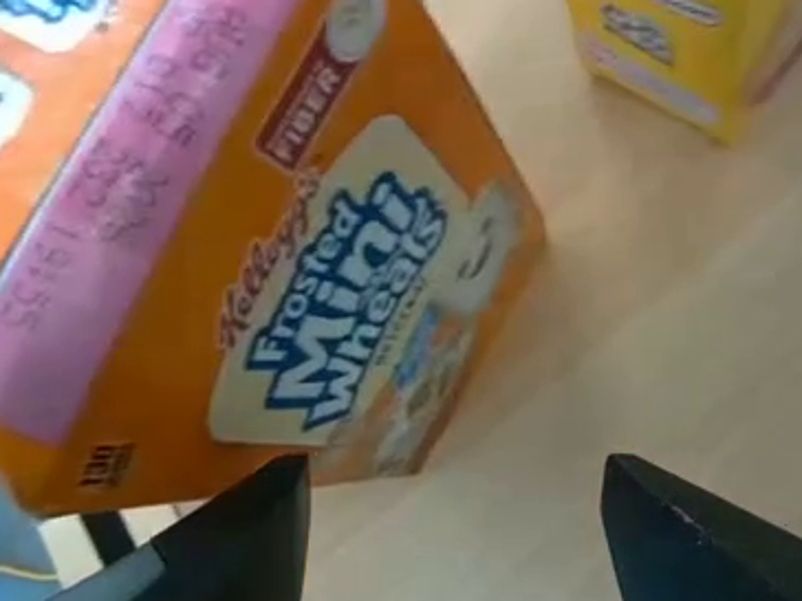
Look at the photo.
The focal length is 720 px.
If a printed copy of the photo were rotated by 180 degrees once, where would the yellow cereal box at (692,29) be, right or left?
(A) right
(B) left
Answer: B
One statement says the yellow cereal box at (692,29) is right of the image centre; another says it is left. Which should be rejected, the first or the second?
(A) the first
(B) the second
Answer: B
